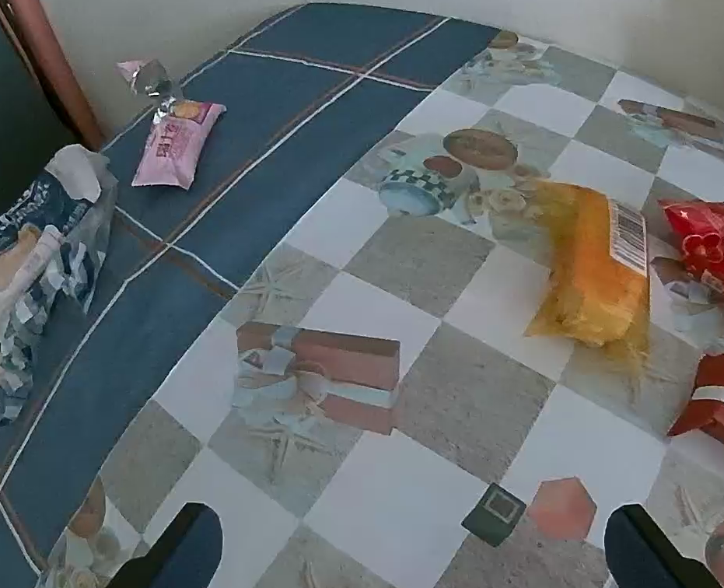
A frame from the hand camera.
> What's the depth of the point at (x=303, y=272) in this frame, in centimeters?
I'd estimate 27.4 centimeters.
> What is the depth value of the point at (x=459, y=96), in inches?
About 13.8 inches from the camera.
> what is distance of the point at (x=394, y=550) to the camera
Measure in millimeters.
The camera is 183 millimeters from the point at (x=394, y=550).
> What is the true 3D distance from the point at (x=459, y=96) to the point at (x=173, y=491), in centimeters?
I get 33.5 centimeters.
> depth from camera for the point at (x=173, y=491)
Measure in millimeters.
Roughly 214 millimeters from the viewpoint.
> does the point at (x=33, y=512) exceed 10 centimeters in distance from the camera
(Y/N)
Y.
